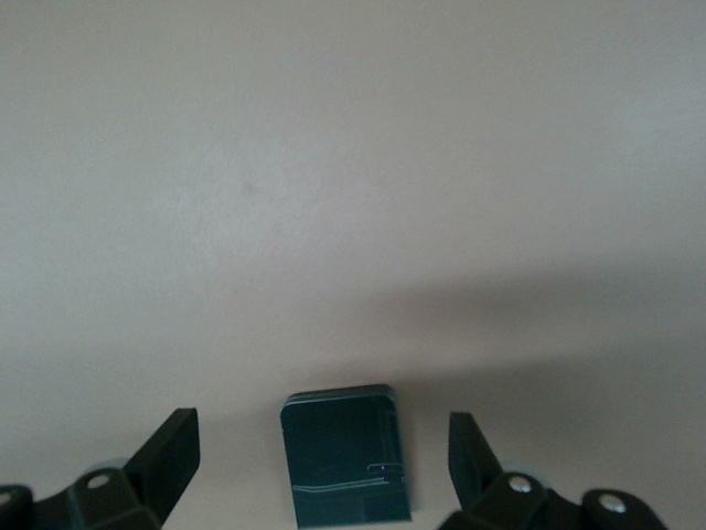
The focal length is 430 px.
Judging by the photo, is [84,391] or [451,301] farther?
[84,391]

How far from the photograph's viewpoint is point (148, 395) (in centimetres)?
28.3

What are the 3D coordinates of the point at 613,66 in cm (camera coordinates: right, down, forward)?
(15.1, -11.7, 24.7)

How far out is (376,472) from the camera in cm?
25.7

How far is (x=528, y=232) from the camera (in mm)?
256

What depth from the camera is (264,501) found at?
0.280m

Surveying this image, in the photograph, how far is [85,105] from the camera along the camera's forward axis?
0.910ft

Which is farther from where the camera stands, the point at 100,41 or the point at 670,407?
the point at 100,41

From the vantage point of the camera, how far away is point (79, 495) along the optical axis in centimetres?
10.0

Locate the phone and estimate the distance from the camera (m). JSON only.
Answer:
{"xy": [349, 454], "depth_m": 0.258}

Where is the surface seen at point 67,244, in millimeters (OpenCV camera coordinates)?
(-193, -15, 283)

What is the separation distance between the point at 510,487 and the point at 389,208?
184 mm

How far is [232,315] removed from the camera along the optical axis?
0.904 ft

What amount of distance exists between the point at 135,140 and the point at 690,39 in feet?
1.112

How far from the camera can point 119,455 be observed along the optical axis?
0.288 meters

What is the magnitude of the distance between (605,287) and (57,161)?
35.8 centimetres

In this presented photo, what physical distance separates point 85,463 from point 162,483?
0.225 metres
